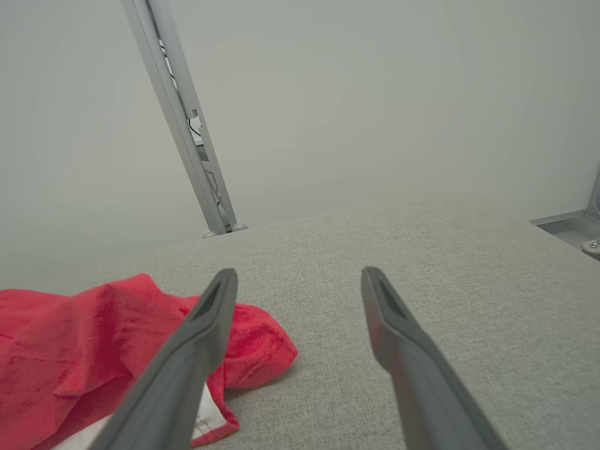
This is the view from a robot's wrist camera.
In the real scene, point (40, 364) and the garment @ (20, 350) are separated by 0.5 inches, point to point.
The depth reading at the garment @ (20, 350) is 6.3 inches.
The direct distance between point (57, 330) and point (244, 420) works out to 4.6 inches.
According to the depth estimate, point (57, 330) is 6.3 inches from the camera.
